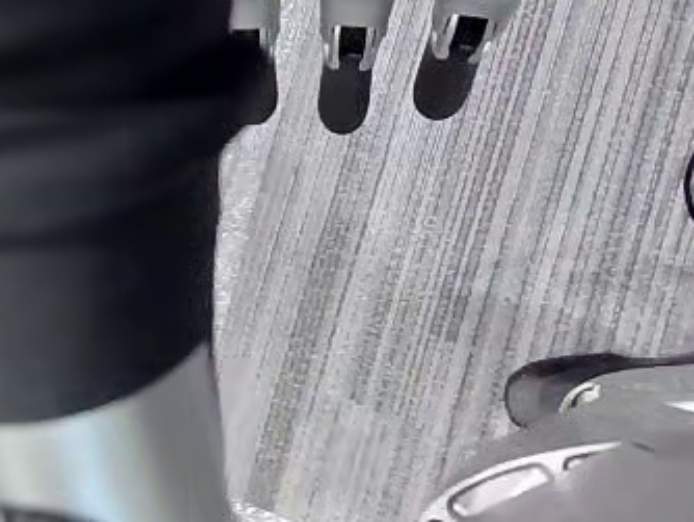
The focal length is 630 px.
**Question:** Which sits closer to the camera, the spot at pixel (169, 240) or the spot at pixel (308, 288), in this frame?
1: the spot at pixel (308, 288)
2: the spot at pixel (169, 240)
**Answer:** 2: the spot at pixel (169, 240)

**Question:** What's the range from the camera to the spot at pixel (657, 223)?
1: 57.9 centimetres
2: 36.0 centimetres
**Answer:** 1: 57.9 centimetres

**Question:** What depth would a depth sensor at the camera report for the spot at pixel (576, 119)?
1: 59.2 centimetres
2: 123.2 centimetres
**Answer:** 1: 59.2 centimetres

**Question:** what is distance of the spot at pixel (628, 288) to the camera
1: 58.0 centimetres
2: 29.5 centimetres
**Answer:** 1: 58.0 centimetres

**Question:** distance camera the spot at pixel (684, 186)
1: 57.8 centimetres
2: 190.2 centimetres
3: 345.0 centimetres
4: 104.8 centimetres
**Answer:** 1: 57.8 centimetres

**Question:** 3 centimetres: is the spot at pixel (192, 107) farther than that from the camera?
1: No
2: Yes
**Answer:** 2: Yes

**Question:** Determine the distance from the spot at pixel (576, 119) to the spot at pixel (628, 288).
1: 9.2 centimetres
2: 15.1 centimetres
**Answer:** 2: 15.1 centimetres

